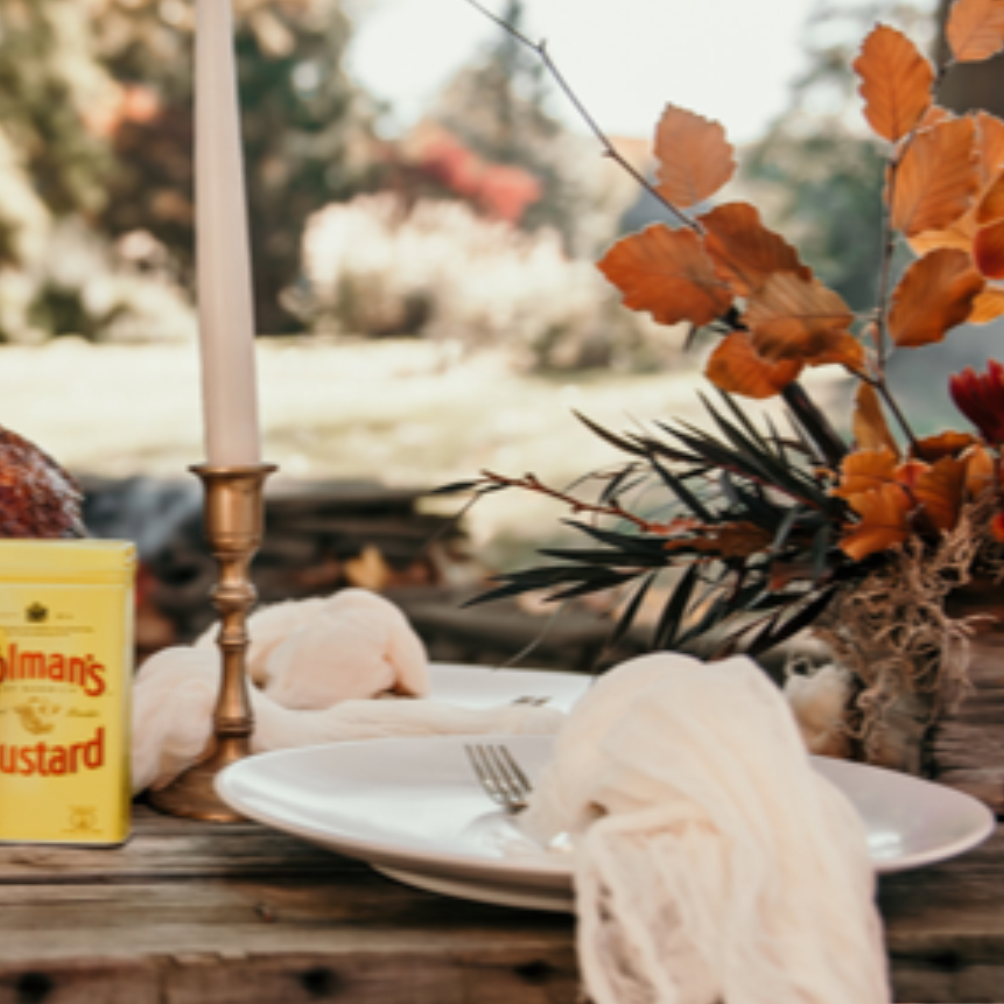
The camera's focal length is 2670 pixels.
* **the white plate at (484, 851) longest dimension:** 27.1 centimetres
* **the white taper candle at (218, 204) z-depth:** 100.3 centimetres
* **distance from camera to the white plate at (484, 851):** 87.4 centimetres
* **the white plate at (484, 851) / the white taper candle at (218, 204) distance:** 27.5 centimetres
